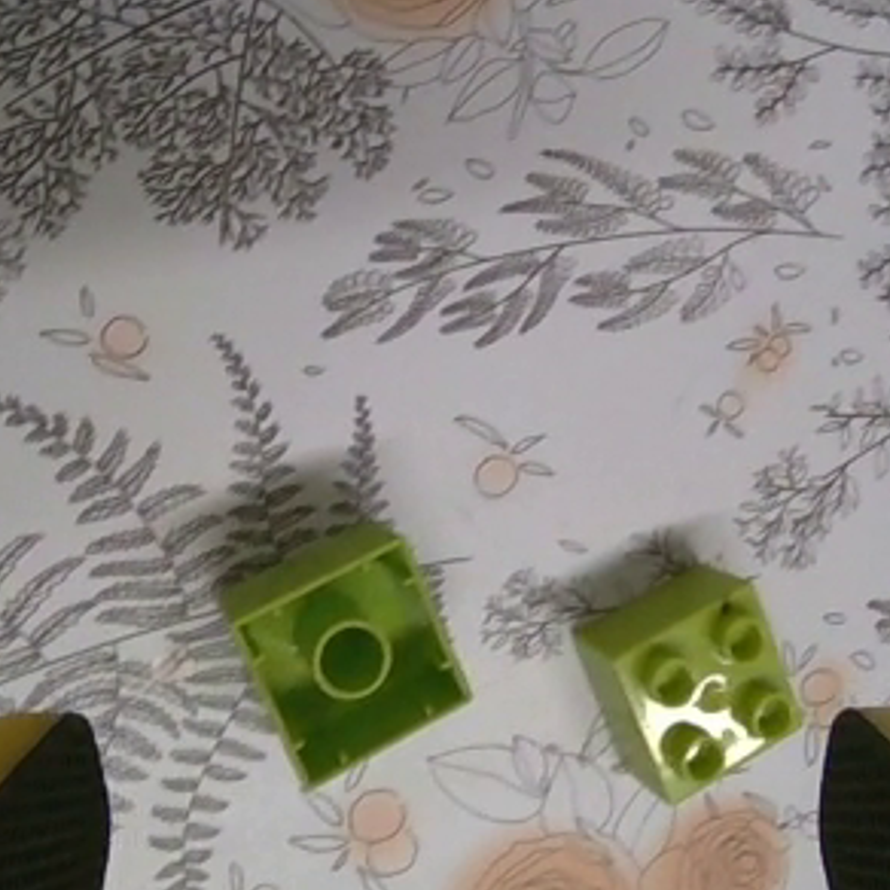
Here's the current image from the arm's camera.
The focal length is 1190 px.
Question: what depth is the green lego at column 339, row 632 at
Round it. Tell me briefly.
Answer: Roughly 8 inches.

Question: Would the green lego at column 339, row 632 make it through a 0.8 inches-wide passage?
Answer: no

